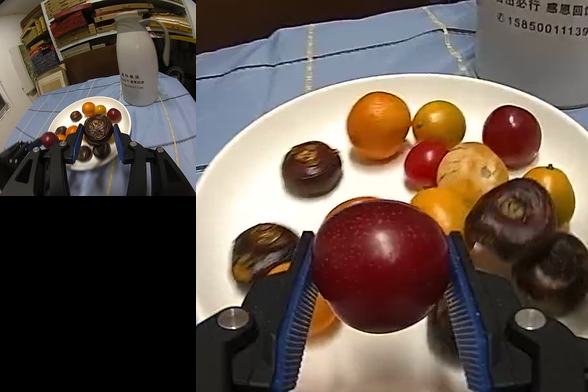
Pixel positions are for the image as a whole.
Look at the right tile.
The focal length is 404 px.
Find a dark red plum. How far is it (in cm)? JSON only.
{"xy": [380, 264], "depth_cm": 9.4}
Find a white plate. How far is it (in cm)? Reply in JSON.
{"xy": [256, 166], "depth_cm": 27.0}
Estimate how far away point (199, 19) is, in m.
0.97
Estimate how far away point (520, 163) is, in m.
0.25
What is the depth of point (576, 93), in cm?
32.0
